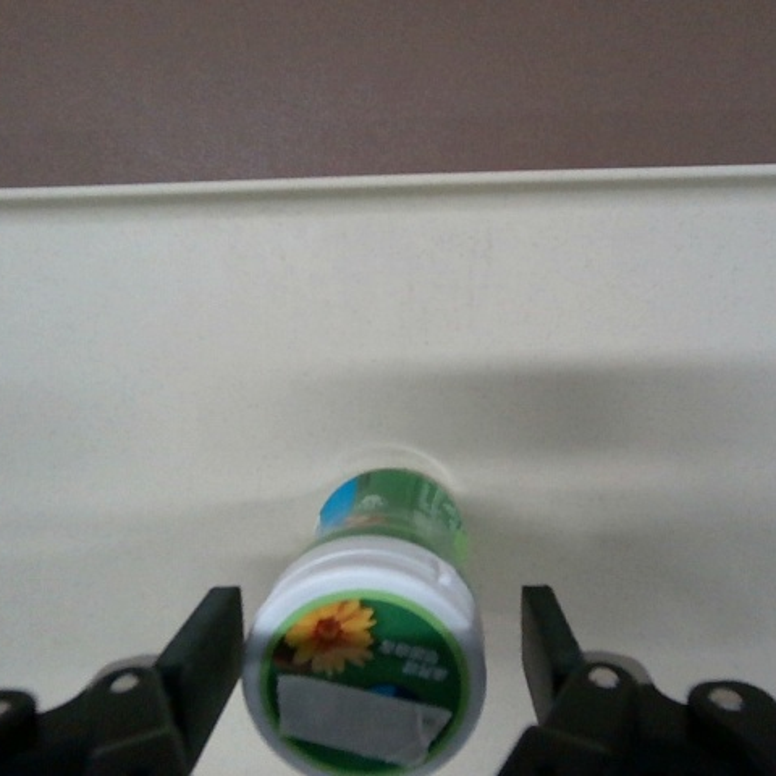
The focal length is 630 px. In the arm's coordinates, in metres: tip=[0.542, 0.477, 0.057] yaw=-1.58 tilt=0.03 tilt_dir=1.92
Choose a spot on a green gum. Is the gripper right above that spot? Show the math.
Green gum: pixel (367, 647)
Where the gripper would land: (383, 602)
Offset right in the picture: about -0.001 m
Offset up in the picture: about 0.002 m
Picture right, in the arm's axes = (cos(yaw), sin(yaw)) = (cos(-1.58), sin(-1.58)) = (-0.009, -1.000)
Picture up, in the arm's axes = (-sin(yaw), cos(yaw)) = (1.000, -0.009)
Move = offset right * picture right + offset up * picture up = -0.001 * (-0.009, -1.000) + 0.002 * (1.000, -0.009) = (0.002, 0.001) m
Goal = tip + move = (0.542, 0.477) + (0.002, 0.001) = (0.544, 0.478) m
Length of the move = sqrt(0.002^2 + 0.001^2) = 0.002 m
Lined up (within 0.02 m)? 0.002 < 0.02, so yes
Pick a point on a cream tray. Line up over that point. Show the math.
Cream tray: pixel (674, 322)
Where the gripper would land: (383, 602)
Offset right in the picture: about 0.092 m
Offset up in the picture: about 0.065 m
Picture right, in the arm's axes = (cos(yaw), sin(yaw)) = (cos(-1.58), sin(-1.58)) = (-0.009, -1.000)
Picture up, in the arm's axes = (-sin(yaw), cos(yaw)) = (1.000, -0.009)
Move = offset right * picture right + offset up * picture up = 0.092 * (-0.009, -1.000) + 0.065 * (1.000, -0.009) = (0.064, -0.093) m
Goal = tip + move = (0.542, 0.477) + (0.064, -0.093) = (0.606, 0.384) m
Length of the move = sqrt(0.064^2 + (-0.093)^2) = 0.113 m
Lined up before moving (within 0.02 m)? 0.113 >= 0.02, so no
